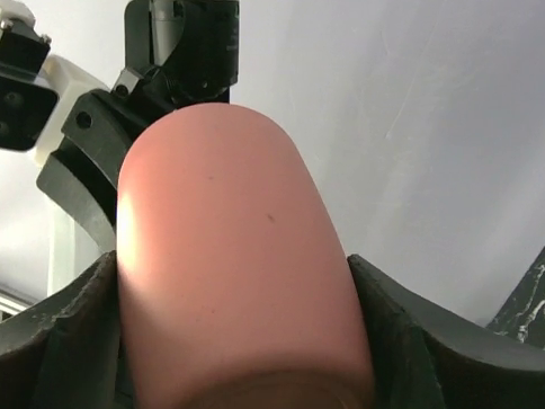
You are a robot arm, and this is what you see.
Of the spot at pixel (248, 172) and the cup seen at (230, 268), which lies nearer to the camera? Use a full sentence.
=> Looking at the spot at pixel (248, 172) and the cup seen at (230, 268), the camera sits closer to the cup seen at (230, 268).
In this picture, how far from the camera is the spot at pixel (143, 178)? Roughly is fine. Answer in a sentence.
=> The camera's distance to the spot at pixel (143, 178) comes out to 5 in.
depth from camera for the spot at pixel (123, 180)
Roughly is fine. Use a full sentence.
=> Along the camera's viewing axis, the spot at pixel (123, 180) is 6 in out.
